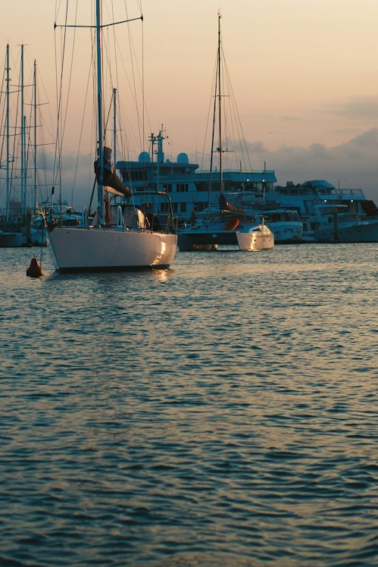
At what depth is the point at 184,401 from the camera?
17.5 m

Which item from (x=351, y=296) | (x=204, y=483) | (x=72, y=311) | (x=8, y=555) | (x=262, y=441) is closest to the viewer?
(x=8, y=555)

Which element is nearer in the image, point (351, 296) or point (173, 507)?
point (173, 507)

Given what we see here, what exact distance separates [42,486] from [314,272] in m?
58.3

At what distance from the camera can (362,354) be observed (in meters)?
24.3

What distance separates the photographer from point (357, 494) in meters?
11.6

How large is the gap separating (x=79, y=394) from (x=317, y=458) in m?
6.10

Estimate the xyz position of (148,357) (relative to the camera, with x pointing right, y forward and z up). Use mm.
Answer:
(-917, 23495, -1667)

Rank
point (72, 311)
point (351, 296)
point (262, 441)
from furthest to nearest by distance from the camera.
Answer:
point (351, 296)
point (72, 311)
point (262, 441)

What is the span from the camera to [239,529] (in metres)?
10.2

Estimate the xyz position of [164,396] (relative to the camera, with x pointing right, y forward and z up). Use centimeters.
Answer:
(-43, 1800, -195)

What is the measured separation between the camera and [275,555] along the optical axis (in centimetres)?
948

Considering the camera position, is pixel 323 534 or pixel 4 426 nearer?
pixel 323 534

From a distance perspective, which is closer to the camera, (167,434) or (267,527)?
(267,527)

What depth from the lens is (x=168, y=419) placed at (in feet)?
51.9

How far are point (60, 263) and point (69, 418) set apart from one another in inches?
1284

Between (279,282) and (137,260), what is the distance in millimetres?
10508

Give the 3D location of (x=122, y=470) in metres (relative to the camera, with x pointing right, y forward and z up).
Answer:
(-0.81, 12.63, -2.25)

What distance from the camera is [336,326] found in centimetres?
3180

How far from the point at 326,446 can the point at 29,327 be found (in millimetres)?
17849

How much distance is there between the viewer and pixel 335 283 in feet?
185

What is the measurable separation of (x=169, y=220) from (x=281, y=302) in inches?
600

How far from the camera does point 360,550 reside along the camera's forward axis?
966 centimetres
